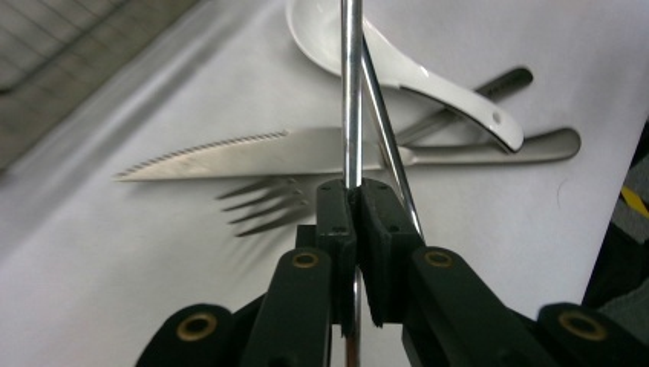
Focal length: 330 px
The metal chopstick @ (351,92) and the fork @ (264,207) are 78 mm apart.
The distance from the camera to the spot at pixel (394,257) is 74 mm.
From the look of it, the spot at pixel (77,321) is 126 mm from the camera.
The depth of the metal chopstick @ (351,92) is 89 mm.
